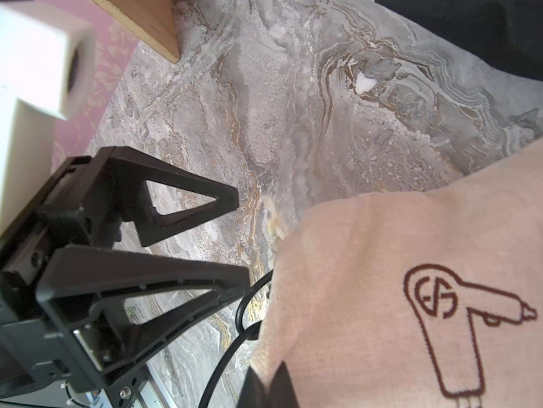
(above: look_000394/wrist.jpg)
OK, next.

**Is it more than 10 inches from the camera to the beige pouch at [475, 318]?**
no

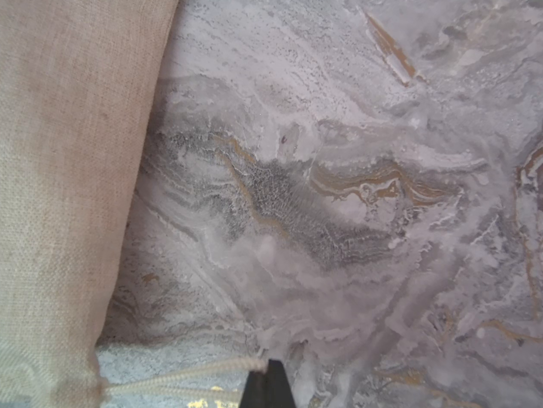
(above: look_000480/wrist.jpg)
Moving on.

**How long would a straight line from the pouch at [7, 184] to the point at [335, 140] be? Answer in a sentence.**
I'd say 6.4 inches.

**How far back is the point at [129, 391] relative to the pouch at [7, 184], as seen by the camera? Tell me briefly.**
Around 1.2 inches deeper.

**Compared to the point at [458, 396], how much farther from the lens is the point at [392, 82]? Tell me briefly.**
1.2 inches farther.

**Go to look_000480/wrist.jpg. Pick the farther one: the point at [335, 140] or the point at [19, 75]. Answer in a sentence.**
The point at [335, 140] is more distant.

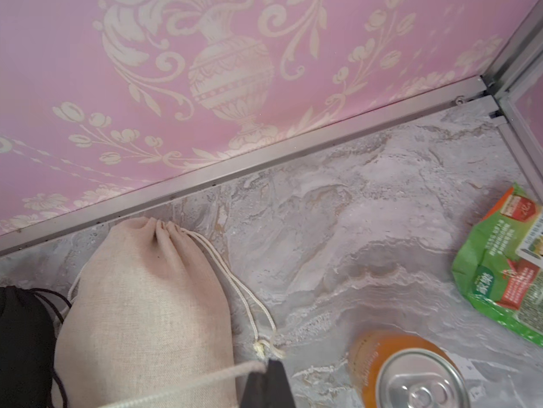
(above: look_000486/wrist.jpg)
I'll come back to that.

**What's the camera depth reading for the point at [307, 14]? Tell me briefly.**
About 9.4 inches from the camera.

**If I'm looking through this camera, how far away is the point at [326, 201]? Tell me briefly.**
Roughly 13.5 inches from the viewpoint.

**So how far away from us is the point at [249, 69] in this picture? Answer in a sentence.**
Its depth is about 10.7 inches.

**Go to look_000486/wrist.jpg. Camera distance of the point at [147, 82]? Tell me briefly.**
Roughly 9.9 inches.

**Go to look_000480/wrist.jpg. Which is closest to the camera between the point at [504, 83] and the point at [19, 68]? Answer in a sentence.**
The point at [19, 68] is nearer the lens.

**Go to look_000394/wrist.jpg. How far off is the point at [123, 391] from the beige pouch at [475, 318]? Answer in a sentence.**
It's about 15.6 inches.

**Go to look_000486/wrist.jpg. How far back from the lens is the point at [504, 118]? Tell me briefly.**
Approximately 14.2 inches.

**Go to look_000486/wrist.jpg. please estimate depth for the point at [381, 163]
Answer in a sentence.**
It's about 13.7 inches away.

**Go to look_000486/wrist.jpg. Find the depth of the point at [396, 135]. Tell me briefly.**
About 14.1 inches from the camera.

